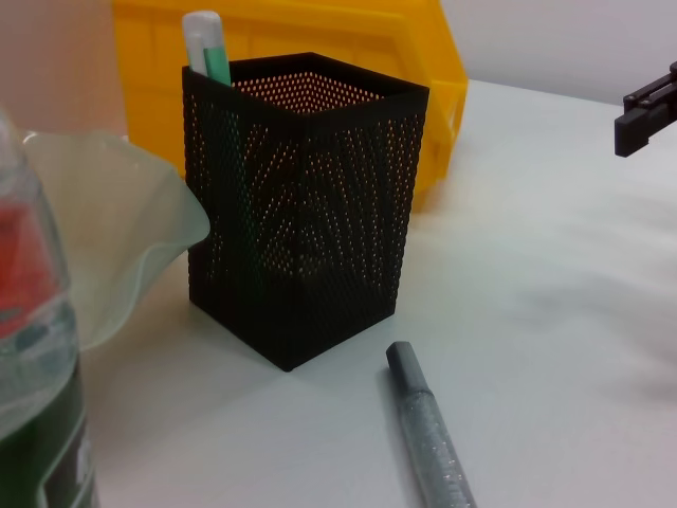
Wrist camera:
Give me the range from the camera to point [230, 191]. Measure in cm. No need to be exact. 25 centimeters
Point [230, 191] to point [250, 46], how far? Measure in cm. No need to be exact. 15 centimeters
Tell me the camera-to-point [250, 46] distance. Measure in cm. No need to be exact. 37 centimeters
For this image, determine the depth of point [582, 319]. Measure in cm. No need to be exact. 32 centimeters
